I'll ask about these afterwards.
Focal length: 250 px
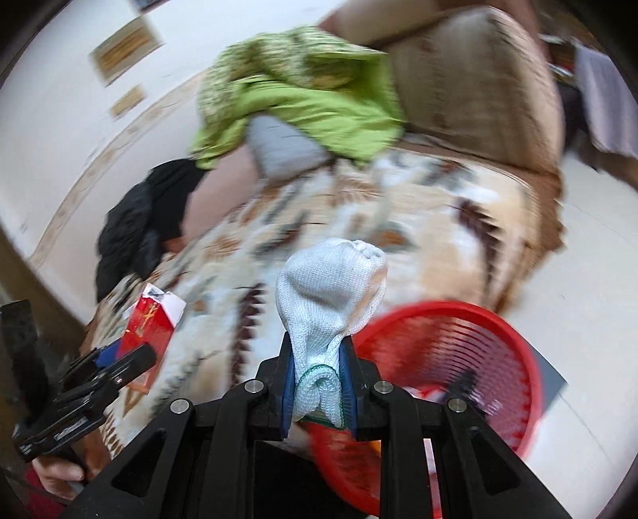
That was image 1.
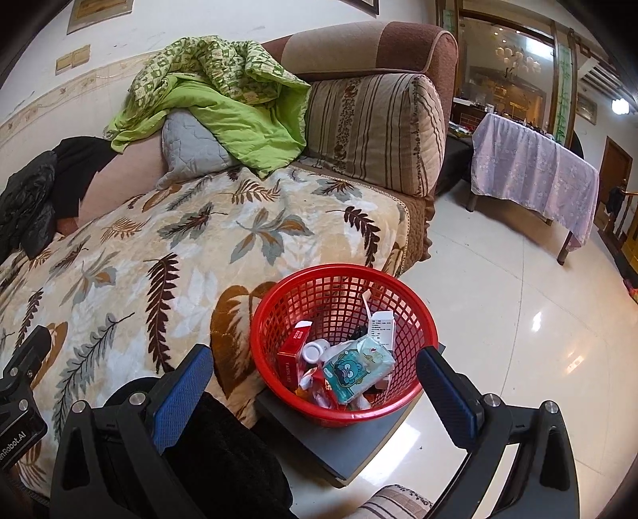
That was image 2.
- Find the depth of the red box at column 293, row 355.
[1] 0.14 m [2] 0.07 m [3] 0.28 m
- [3] 0.28 m
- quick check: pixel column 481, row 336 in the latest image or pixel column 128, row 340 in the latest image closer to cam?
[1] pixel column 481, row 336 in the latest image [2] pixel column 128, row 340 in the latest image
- [2] pixel column 128, row 340 in the latest image
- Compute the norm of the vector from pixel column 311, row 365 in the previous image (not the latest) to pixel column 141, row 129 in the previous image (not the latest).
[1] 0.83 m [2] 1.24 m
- [2] 1.24 m
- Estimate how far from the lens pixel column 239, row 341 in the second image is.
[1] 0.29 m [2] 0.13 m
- [1] 0.29 m
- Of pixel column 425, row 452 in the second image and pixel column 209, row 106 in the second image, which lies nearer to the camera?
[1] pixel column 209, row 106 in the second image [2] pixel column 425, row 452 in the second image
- [2] pixel column 425, row 452 in the second image
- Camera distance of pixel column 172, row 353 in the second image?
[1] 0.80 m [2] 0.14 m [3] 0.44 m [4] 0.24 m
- [4] 0.24 m
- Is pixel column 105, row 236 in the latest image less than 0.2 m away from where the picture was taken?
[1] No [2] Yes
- [1] No
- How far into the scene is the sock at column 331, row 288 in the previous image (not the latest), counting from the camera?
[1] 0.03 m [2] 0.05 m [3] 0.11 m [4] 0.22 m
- [3] 0.11 m
